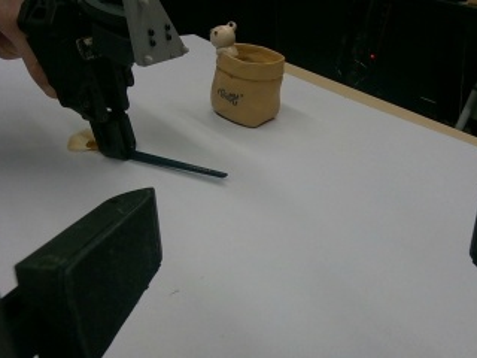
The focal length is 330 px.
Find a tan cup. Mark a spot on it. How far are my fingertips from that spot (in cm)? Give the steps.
Where the fingertips would meet: at (312, 197), depth ≈ 11.2 cm
Tan cup: at (249, 73), depth ≈ 34.6 cm
Ahead = object depth - fingertip depth = 34.6 - 11.2 = 23.4 cm
Right of the fingertips ≈ -4.9 cm
Down from the fingertips ≈ -11.8 cm
Distance = sqrt(ahead^2 + right^2 + down^2) = sqrt(23.4^2 + (-4.9)^2 + (-11.8)^2) = 26.7 cm
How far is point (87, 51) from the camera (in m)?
0.23
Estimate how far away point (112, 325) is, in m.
0.07
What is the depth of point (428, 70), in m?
1.81
